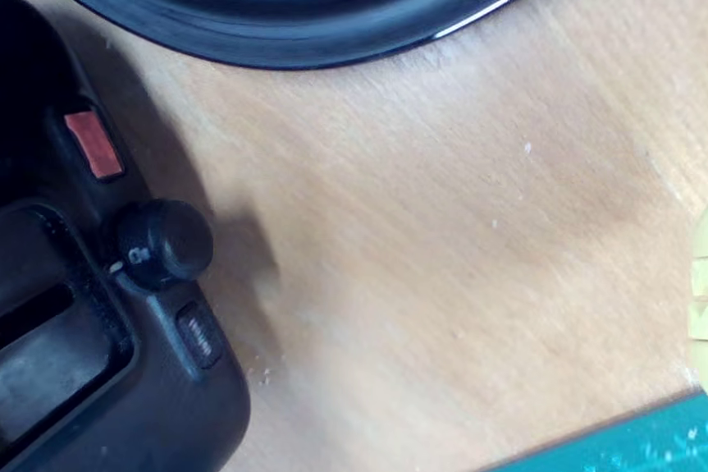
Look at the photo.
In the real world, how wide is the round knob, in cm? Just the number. 3.6
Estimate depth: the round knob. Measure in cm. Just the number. 23.4
